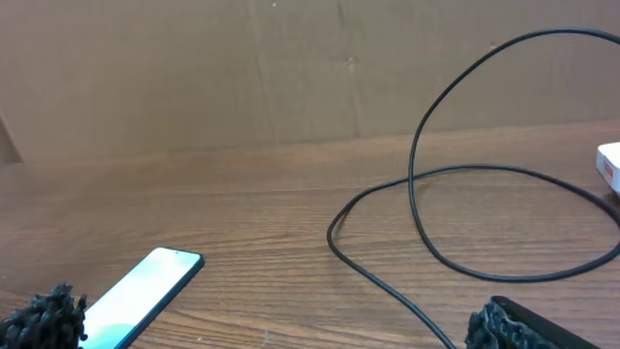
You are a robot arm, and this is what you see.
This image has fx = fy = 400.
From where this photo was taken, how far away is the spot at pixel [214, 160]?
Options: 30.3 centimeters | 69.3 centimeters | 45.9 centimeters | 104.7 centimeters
69.3 centimeters
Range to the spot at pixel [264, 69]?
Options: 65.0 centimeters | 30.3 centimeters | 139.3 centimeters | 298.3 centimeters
65.0 centimeters
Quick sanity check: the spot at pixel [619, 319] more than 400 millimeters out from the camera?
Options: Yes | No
No
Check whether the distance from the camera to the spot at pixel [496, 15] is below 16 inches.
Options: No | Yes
No
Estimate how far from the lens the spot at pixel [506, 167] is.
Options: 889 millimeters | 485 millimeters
485 millimeters
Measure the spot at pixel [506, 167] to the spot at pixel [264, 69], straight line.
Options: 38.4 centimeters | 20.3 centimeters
38.4 centimeters
